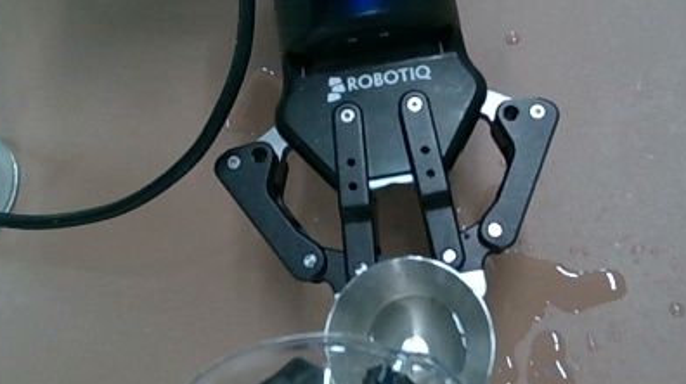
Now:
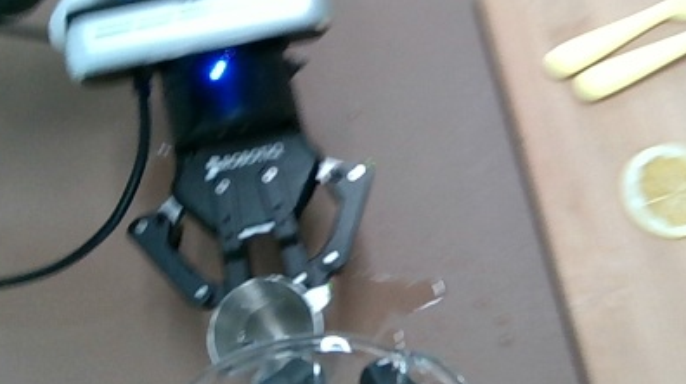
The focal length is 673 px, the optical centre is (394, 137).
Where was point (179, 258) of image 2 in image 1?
[282, 208]
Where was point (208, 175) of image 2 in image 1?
[330, 97]
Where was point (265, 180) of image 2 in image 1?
[408, 112]
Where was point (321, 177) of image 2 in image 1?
[488, 112]
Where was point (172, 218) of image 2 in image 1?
[276, 153]
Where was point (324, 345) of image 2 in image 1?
moved
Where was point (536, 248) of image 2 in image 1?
out of view
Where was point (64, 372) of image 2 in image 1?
[137, 330]
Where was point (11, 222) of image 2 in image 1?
[87, 143]
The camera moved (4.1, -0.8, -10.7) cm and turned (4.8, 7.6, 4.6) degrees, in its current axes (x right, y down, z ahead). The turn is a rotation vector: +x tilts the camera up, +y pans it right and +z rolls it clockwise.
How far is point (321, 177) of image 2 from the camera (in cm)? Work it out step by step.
In image 1: (488, 112)
Lens distortion: small
Without the rotation = (488, 112) rotated by (-4.8, -7.6, -4.6) degrees = (398, 165)
Parallax in x = 398 - 321 = 77 px
Pixels from centre = 398 - 394 = 4 px
Depth = (focal length · move right - pixels from centre · move ahead) / parallax = (673 · 4.1 - 4 · (-10.7)) / 77 = (2759.3 - (-42.8)) / 77 = 2802.1 / 77 = 36.4 cm
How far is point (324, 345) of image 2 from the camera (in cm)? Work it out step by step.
In image 1: it moved, so can't triangulate
Depth ≈ 13.6 cm
